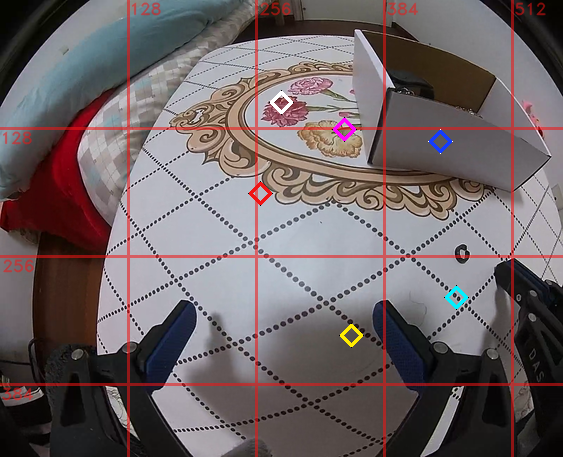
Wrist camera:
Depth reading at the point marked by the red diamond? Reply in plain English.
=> 153 mm from the camera.
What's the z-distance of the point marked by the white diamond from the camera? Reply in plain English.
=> 184 mm, roughly.
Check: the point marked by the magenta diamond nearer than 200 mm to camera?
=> yes
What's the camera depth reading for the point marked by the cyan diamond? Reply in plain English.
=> Roughly 111 mm.
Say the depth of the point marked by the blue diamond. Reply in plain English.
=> Roughly 105 mm.
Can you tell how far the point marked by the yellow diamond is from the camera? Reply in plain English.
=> Estimated at 117 mm.
